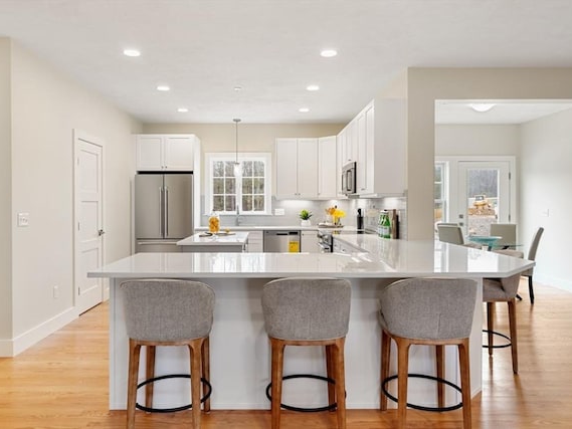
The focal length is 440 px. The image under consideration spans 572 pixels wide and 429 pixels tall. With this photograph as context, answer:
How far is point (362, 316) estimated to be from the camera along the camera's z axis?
2.67 meters

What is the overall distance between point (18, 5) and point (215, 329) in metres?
2.56

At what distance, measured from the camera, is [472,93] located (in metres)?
4.45

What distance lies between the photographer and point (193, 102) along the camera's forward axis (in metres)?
5.82

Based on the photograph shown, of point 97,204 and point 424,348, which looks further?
point 97,204

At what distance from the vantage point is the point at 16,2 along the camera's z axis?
2.95m

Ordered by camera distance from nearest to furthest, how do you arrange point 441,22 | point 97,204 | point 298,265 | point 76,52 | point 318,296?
1. point 318,296
2. point 298,265
3. point 441,22
4. point 76,52
5. point 97,204

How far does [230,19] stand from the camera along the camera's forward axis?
10.6 ft

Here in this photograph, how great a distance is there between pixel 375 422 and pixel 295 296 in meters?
0.96

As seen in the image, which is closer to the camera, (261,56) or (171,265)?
(171,265)

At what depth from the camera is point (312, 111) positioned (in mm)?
6342

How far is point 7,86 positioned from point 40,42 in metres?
0.46

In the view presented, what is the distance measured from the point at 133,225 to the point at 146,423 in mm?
4425

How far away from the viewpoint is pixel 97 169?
17.7 ft

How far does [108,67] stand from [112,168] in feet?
6.05

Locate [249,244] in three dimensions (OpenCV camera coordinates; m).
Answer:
(-0.57, 0.47, 6.89)

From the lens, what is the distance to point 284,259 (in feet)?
9.32

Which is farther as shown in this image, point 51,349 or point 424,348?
point 51,349

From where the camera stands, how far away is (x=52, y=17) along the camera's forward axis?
319cm

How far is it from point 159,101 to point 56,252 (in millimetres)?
2391

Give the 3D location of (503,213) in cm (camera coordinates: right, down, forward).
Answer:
(367, -2, 756)

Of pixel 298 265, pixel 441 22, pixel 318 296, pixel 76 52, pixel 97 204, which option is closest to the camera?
pixel 318 296

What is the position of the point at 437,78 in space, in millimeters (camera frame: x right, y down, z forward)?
(1509, -1350, 4429)
